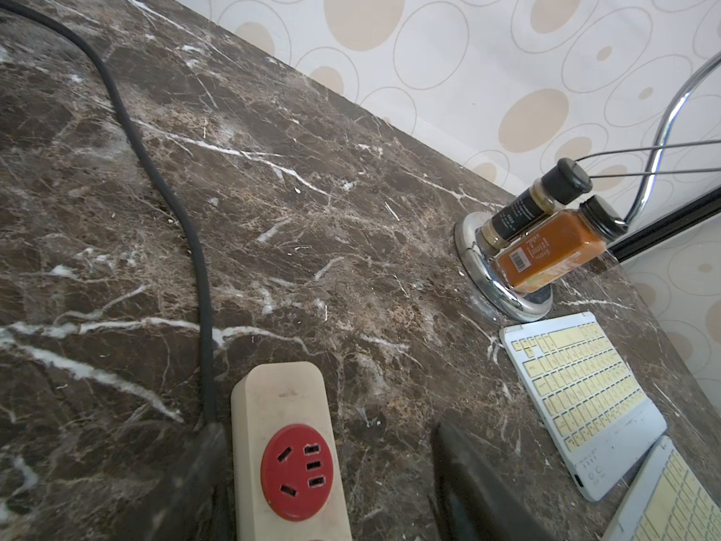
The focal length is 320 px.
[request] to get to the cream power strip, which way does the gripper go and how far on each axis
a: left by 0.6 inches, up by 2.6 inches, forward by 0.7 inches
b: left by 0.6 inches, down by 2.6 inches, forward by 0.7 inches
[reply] b
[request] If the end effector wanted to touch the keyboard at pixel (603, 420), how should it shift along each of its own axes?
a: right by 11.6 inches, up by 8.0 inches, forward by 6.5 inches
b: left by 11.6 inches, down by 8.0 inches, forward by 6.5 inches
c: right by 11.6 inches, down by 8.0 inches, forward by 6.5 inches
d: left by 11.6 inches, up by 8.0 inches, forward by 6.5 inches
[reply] c
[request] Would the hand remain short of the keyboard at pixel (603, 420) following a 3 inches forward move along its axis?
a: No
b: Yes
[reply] b
